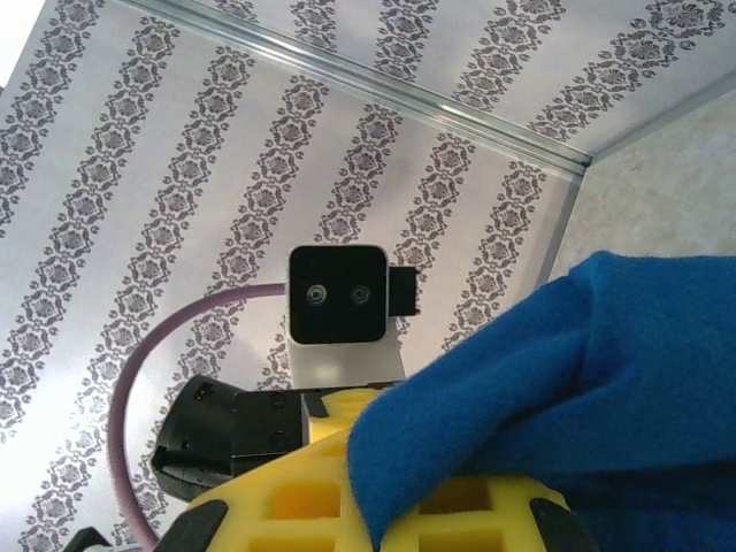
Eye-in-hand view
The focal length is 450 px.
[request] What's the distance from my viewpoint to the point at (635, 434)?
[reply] Approx. 7.1cm.
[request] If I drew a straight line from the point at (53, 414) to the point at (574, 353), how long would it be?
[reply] Approx. 88.0cm.
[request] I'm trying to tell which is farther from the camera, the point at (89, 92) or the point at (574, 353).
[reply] The point at (89, 92).
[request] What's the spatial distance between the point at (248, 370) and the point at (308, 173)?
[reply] Approx. 34.6cm.
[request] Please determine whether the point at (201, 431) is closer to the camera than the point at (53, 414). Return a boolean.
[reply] True
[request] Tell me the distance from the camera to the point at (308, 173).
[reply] Approx. 76.3cm.
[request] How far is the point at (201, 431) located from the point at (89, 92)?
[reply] Approx. 74.6cm.
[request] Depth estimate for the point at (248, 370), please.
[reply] Approx. 75.1cm.
